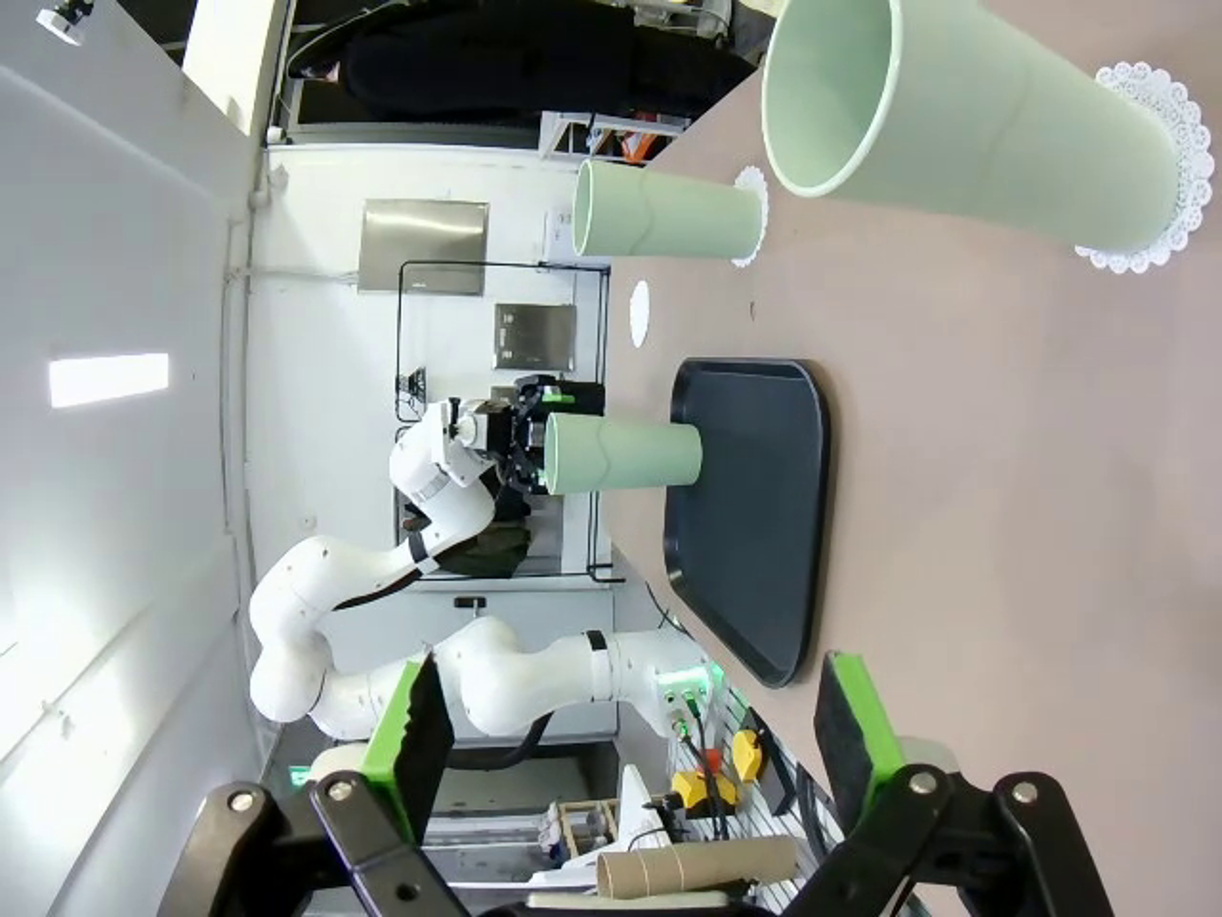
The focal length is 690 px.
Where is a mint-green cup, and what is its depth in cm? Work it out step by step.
Location: (592, 453)
Opposite edges: (545, 454), (701, 454)
Size in pixels = 701 - 545 = 156 px
True size ≈ 16.5 cm
Depth = focal length × true size / size in pixels = 690 × 16.5 / 156 = 73.0 cm
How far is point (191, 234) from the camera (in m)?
2.834
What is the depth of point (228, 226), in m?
3.321
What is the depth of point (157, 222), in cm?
242.6
